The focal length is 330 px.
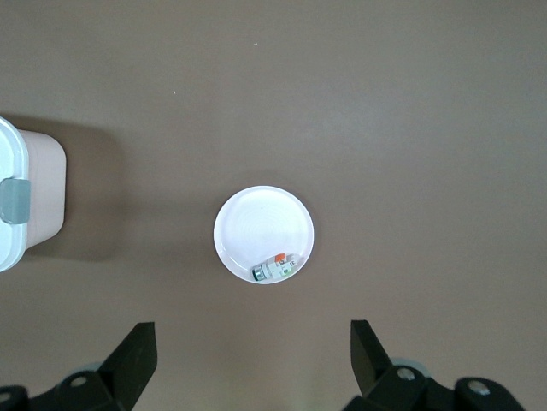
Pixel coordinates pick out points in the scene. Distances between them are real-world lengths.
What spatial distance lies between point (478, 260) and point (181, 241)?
56.6cm

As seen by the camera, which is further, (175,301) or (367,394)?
(175,301)

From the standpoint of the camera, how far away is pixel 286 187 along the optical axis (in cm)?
61.2

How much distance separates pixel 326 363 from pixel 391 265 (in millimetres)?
237

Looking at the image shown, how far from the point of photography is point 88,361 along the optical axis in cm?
67.1

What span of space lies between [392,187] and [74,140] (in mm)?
593

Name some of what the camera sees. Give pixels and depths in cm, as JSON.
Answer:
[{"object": "pink plate", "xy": [261, 223], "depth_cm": 62.0}]

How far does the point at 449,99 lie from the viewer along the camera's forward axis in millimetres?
583

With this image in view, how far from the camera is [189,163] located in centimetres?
60.9

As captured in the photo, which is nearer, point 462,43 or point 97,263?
point 462,43

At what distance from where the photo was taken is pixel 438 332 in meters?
0.647

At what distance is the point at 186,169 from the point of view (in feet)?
2.005

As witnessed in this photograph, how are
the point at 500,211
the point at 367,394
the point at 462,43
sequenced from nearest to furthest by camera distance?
the point at 367,394
the point at 462,43
the point at 500,211

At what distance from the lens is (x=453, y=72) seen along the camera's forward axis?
1.890 feet

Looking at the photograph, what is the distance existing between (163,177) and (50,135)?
22.2cm

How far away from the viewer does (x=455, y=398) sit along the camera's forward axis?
9.7cm

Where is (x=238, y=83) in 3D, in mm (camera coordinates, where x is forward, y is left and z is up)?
(587, 66, 219)

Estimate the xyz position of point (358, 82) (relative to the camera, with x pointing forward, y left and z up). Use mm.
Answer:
(582, -147, 219)
